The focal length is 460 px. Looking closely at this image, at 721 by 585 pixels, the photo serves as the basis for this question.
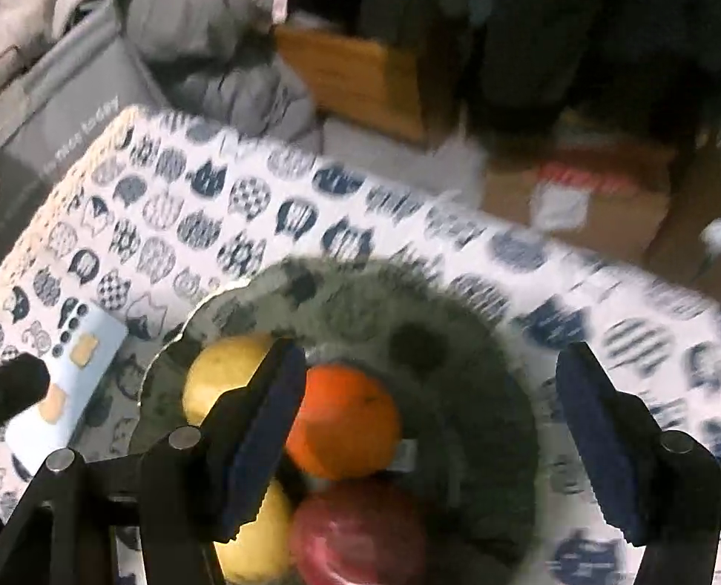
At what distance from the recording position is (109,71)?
0.424 m

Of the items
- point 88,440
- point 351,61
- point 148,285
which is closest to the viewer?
point 88,440

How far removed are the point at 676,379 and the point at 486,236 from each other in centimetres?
15.6

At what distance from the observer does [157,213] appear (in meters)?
0.377

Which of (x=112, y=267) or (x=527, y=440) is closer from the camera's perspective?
(x=527, y=440)

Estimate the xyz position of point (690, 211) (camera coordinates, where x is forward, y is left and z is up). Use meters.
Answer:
(0.439, -0.392, 0.087)

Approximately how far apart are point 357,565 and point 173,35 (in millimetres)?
709

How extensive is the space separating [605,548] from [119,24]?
62.8 cm

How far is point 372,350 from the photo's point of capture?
0.299 metres

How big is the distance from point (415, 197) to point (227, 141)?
0.187m

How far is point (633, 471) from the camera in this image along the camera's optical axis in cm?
6.5

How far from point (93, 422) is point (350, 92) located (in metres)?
0.687

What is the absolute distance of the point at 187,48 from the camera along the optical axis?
2.003 feet

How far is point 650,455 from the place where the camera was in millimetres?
67

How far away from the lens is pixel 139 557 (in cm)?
25.6

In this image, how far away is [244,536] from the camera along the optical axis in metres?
0.205

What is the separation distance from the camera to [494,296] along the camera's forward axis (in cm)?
28.3

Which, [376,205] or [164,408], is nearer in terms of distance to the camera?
[164,408]

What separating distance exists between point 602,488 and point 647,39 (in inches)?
19.29

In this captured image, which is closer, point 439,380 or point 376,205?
point 439,380

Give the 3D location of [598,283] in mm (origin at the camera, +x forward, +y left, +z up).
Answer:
(263, -150, 3)

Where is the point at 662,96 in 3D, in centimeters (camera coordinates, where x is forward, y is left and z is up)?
(41.4, -34.9, 22.4)

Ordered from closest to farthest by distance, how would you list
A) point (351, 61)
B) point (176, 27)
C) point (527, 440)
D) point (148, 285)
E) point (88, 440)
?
point (527, 440)
point (88, 440)
point (148, 285)
point (176, 27)
point (351, 61)
